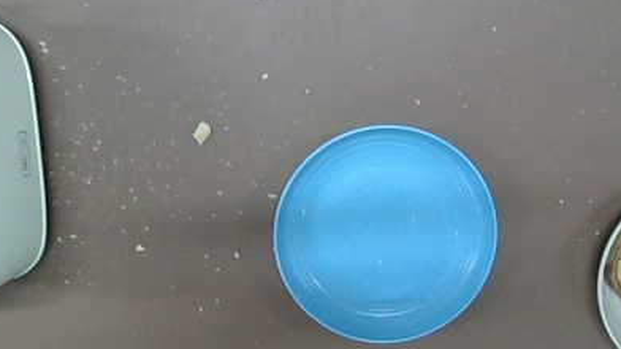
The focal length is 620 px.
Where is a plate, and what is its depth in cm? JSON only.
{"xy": [385, 218], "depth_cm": 55.8}
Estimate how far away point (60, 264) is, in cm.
56.4
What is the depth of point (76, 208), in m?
0.556
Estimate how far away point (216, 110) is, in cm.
54.5
